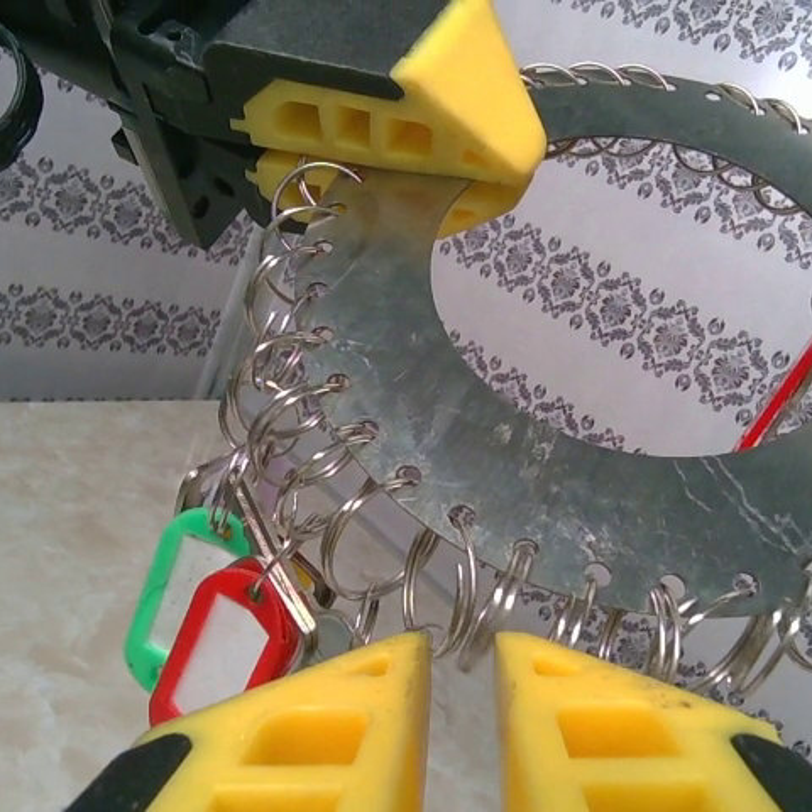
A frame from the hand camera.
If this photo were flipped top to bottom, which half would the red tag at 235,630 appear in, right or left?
left

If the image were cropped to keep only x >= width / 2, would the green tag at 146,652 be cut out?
yes

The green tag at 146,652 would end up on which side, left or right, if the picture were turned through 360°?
left

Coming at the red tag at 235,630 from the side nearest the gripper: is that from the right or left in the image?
right

